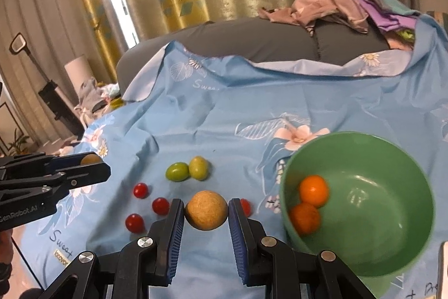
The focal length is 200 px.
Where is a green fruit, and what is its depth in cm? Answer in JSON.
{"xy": [177, 172], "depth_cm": 34.0}
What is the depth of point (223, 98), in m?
0.553
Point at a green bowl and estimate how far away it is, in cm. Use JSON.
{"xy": [372, 172], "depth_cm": 22.0}
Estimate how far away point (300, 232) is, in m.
0.203
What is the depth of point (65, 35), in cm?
96.4
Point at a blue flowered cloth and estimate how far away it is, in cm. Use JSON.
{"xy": [238, 113], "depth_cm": 46.1}
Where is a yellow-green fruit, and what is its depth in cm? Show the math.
Pixel: (206, 210)
Endpoints: (195, 227), (219, 194)
Apparent span = sqrt((219 - 195)**2 + (227 - 194)**2) = 41 px
Actual span ~ 2.4 cm
Distance from the camera = focal length * actual span / apparent span = 200 * 2.4 / 41 = 11.7 cm
